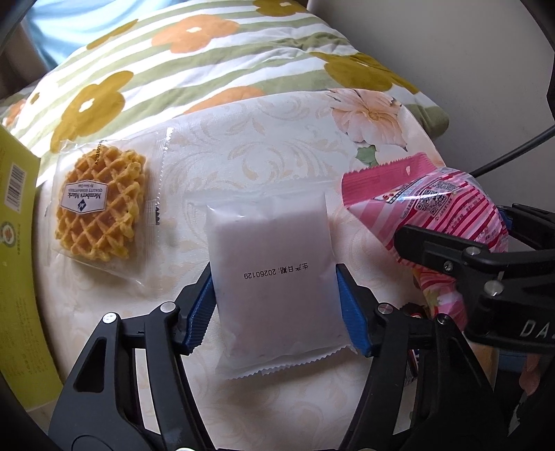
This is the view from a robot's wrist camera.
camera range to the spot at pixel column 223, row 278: 3.5 inches
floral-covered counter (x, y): column 243, row 156
